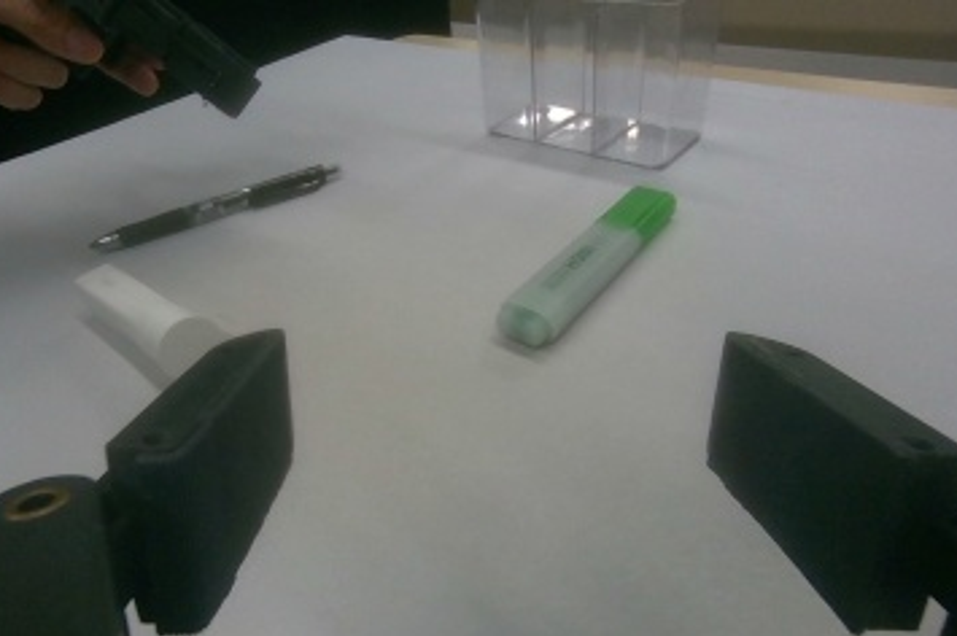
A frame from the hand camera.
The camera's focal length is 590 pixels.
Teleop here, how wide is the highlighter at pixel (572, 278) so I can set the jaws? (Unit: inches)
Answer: 0.9 inches
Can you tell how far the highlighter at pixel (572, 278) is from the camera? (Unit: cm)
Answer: 23.7 centimetres
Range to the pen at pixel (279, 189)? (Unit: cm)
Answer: 35.6 centimetres
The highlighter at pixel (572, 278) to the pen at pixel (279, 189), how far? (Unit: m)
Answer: 0.204 metres
